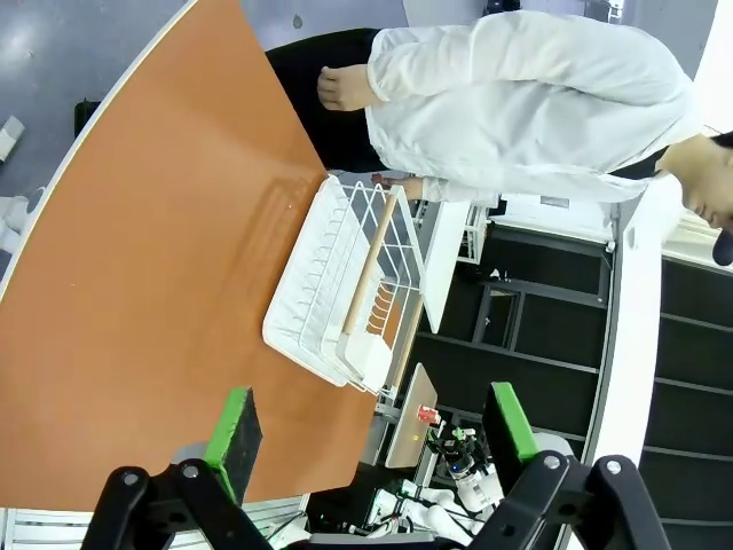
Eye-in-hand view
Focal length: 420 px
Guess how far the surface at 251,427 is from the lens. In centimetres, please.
12.9 centimetres, roughly.
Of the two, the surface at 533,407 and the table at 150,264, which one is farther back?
The farther one is the surface at 533,407.
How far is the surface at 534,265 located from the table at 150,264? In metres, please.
Around 5.596 metres.
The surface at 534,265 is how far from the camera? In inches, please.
It's about 211.8 inches away.
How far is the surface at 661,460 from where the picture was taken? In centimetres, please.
Its depth is about 377.9 centimetres.
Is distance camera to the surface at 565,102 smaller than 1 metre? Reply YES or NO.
YES
